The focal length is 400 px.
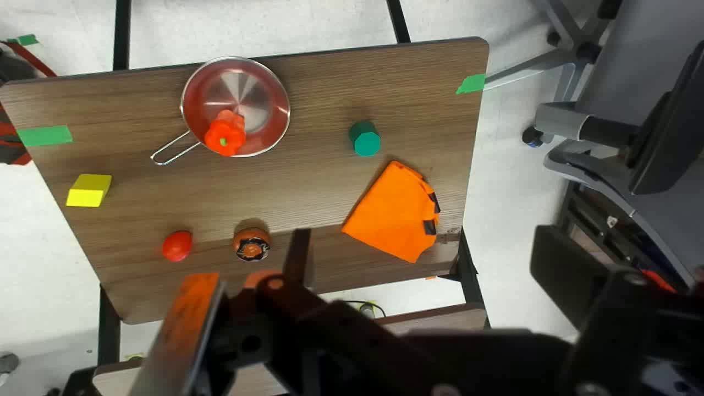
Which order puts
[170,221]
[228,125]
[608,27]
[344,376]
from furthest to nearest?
1. [608,27]
2. [170,221]
3. [228,125]
4. [344,376]

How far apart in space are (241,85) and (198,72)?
5.2cm

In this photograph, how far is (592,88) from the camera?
1.01 metres

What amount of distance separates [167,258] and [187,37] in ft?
2.49

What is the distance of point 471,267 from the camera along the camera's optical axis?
82.6 cm

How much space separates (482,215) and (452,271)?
99.1cm

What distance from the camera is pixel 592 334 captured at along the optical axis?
0.09 meters

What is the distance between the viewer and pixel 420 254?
2.522 ft

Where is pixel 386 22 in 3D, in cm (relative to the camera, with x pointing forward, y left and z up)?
(119.6, -9.5, 52.5)

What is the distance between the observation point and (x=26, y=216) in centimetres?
131.3

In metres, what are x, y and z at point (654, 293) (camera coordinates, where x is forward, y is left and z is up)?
(0.111, -0.082, -0.026)

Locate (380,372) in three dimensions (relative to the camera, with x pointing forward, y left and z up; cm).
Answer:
(7.4, -0.5, -3.2)

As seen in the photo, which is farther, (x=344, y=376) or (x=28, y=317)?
(x=28, y=317)

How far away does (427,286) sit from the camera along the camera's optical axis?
194.8 cm

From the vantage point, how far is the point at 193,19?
1101 mm

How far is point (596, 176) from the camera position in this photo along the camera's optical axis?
3.353 feet

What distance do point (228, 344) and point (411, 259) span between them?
2.223 ft

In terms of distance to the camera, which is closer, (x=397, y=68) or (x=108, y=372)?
(x=397, y=68)

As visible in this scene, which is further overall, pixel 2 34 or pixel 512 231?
pixel 512 231

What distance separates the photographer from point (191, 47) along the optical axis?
1139mm

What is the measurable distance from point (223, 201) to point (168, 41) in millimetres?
740

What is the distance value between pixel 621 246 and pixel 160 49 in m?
1.68

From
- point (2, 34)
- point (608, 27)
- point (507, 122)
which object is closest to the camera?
point (2, 34)
